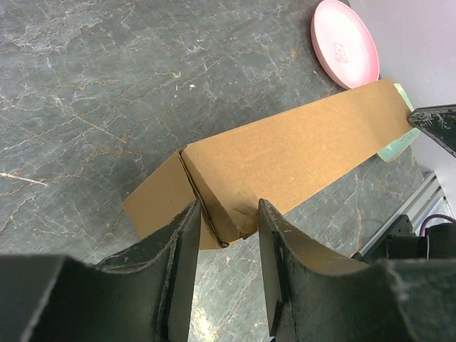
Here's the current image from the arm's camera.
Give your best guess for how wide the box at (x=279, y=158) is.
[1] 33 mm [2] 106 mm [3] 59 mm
[3] 59 mm
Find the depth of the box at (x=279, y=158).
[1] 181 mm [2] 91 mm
[1] 181 mm
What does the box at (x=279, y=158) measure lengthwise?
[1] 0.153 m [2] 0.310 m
[2] 0.310 m
